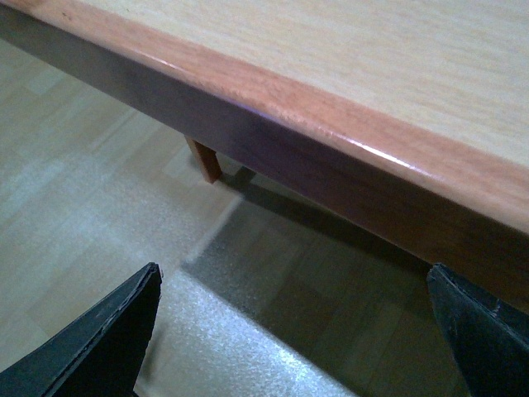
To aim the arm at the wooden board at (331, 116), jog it 0.015 metres right and 0.038 metres up.
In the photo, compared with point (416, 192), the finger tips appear lower.
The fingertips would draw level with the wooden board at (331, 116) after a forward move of 0.038 metres.
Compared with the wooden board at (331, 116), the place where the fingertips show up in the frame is lower.
